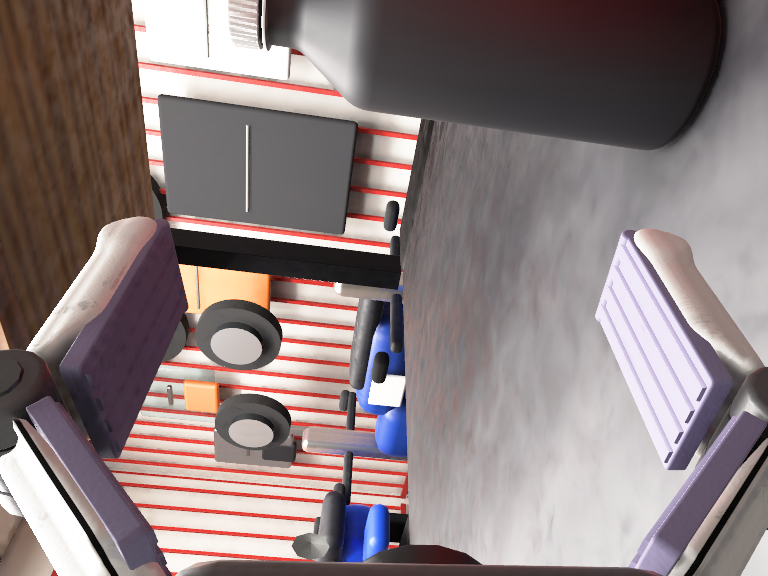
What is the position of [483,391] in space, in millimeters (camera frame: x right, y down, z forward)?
(98, 102, 593)

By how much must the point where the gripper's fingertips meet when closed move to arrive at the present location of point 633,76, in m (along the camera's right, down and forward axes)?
(0.108, -0.089, 0.130)

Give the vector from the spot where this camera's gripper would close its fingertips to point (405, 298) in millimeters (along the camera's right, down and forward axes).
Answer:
(44, 27, 1169)

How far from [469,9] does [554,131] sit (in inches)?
2.93

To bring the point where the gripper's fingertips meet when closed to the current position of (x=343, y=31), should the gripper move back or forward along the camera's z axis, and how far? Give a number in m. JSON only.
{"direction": "forward", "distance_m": 0.126}

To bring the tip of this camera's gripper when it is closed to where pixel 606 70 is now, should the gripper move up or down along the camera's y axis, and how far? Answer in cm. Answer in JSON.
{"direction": "up", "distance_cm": 9.1}

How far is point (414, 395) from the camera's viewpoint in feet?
3.35

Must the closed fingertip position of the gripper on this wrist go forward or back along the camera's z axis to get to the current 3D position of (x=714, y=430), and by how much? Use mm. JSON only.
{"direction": "back", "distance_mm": 29}

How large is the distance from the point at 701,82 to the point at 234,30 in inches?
8.33

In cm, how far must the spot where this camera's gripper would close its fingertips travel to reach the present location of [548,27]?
17.6

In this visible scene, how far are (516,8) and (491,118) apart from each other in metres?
0.05

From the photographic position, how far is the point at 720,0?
0.896 ft

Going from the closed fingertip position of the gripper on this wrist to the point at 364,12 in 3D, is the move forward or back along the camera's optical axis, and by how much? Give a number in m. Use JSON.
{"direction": "forward", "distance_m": 0.118}

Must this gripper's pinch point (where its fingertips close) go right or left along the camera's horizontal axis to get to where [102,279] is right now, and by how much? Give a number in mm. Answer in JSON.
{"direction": "left", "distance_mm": 53}

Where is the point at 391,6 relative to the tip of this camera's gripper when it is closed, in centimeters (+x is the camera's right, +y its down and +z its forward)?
(0.1, -11.3, 11.7)

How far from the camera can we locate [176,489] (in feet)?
14.99

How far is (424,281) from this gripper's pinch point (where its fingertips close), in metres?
0.93

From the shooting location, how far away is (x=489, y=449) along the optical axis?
549mm

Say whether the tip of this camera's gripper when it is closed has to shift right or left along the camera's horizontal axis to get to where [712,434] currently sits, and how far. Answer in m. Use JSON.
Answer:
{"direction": "right", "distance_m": 0.056}

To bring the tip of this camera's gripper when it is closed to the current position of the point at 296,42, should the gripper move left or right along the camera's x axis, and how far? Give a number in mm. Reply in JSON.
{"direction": "left", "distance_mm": 43}
